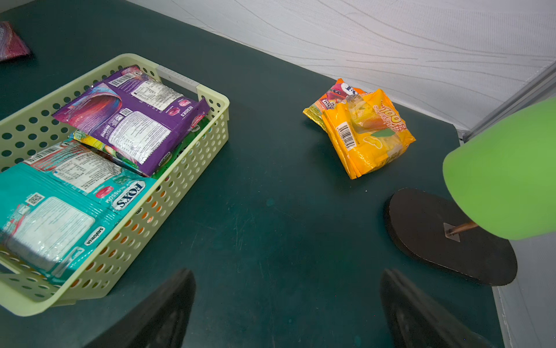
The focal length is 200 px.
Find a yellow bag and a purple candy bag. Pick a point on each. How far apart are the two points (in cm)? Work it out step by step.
Yellow bag: pixel (369, 134), depth ~ 36.5 cm
Purple candy bag: pixel (132, 112), depth ~ 29.4 cm
Gap in the image plane ~ 39.0 cm
Depth gap = 36.5 - 29.4 = 7.1 cm
Total distance = sqrt(gap in the image plane**2 + depth gap**2) = sqrt(39.0**2 + 7.1**2) = 39.6 cm
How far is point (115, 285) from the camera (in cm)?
24.4
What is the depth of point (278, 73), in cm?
52.7
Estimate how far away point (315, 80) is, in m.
0.54
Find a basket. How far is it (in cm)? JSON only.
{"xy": [95, 274], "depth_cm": 20.2}
